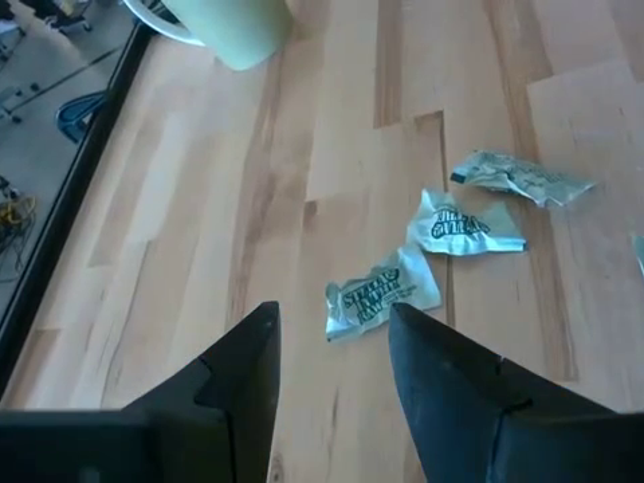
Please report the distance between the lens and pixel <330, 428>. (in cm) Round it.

20 centimetres

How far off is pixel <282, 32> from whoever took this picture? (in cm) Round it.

38 centimetres

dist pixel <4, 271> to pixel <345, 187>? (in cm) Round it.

268 centimetres

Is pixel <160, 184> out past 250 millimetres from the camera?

Yes

